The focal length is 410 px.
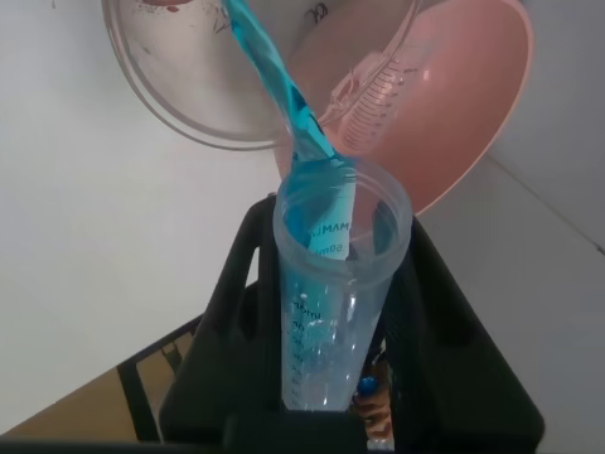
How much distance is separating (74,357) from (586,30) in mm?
435

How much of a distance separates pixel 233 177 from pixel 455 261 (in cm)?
26.8

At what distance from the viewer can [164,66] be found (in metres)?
0.195

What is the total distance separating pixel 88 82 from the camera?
0.597 ft

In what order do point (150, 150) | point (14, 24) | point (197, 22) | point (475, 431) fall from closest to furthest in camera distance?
point (475, 431)
point (14, 24)
point (197, 22)
point (150, 150)

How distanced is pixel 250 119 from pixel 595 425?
40.3 cm

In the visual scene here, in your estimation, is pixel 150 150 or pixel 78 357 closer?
pixel 150 150

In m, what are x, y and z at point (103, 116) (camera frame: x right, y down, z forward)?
(-0.097, -0.054, 0.197)

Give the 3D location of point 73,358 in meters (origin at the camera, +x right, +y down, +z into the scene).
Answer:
(-0.186, 0.107, 0.325)

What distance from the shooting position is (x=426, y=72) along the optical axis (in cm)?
24.8

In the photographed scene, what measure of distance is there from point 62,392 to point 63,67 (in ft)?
0.986

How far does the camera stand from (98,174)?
0.217 metres

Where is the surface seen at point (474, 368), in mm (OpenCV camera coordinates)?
(31, 25, 73)

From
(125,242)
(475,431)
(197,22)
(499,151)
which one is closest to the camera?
(475,431)

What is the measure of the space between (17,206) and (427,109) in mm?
246

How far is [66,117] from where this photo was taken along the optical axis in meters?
0.187

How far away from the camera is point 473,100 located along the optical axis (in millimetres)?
253

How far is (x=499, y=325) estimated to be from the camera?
0.412 meters

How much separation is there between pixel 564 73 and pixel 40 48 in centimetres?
32.1

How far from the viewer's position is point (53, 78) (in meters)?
0.173

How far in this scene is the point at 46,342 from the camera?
29.3 cm

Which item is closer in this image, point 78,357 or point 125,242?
point 125,242

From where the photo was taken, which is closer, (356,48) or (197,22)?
(356,48)
